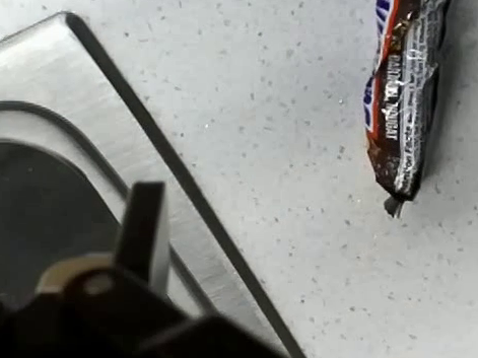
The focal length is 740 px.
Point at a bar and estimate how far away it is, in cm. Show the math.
Location: (410, 61)
Opposite edges: (376, 55), (441, 67)
Apparent span = sqrt((441 - 376)**2 + (67 - 55)**2) = 66 px
Physical span ~ 3.0 cm
Distance from the camera = focal length * physical span / apparent span = 740 * 3.0 / 66 = 33.6 cm
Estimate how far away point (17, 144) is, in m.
0.373
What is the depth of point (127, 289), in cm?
11.6
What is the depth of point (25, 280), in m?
0.413
